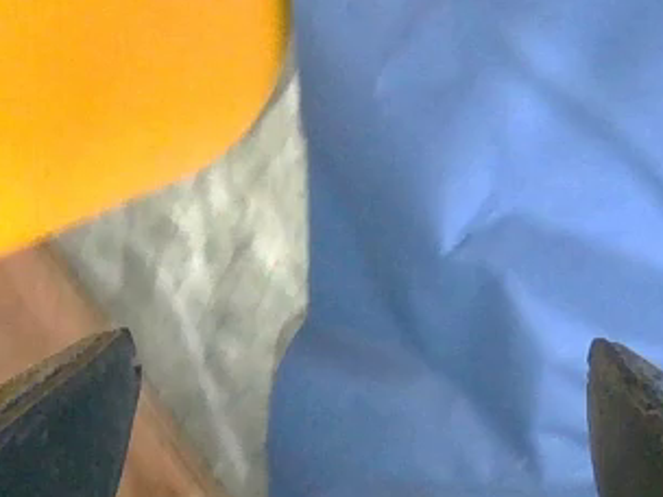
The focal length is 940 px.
How far into the scene is pixel (633,35), counting from the camera? Round it. Tell me briefly.
Answer:
Looks like 8 in.
How far into the scene is pixel (136,314), counting from the camera? Round it. Tell me briefly.
Answer:
Looks like 13 in.
How far into the scene is pixel (356,330), counting from the camera? Round it. Tell me briefly.
Answer:
Looks like 11 in.
How far into the scene is pixel (561,291), counting from the camera? Round it. Tell me briefly.
Answer:
Looks like 9 in.
How far into the scene is pixel (478,40), counting from the camera? Round it. Tell me briefly.
Answer:
Looks like 9 in.
How far into the scene is pixel (581,14), counting from the camera? Round it. Tell me briefly.
Answer:
Looks like 9 in.
Say the depth of pixel (598,358). Round it. Tell me briefly.
Answer:
5 in from the camera.
how far apart pixel (136,314) and pixel (561,291)
Round it. Tell me briefly.
Answer:
About 6 in.
